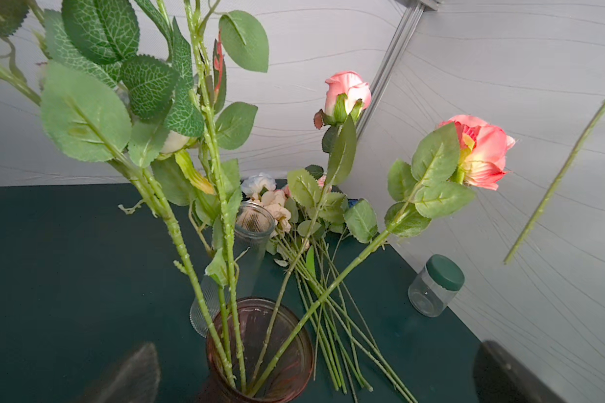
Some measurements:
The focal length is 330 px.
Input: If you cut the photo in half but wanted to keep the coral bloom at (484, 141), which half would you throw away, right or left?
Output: left
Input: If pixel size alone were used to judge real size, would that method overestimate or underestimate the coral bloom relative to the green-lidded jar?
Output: overestimate
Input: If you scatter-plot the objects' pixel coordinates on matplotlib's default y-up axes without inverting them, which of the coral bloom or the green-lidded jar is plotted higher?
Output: the green-lidded jar
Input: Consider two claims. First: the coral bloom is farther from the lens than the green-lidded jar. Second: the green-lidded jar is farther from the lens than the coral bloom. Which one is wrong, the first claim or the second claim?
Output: the first claim
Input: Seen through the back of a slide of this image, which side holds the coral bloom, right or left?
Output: left
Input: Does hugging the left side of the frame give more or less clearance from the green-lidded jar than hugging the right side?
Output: more
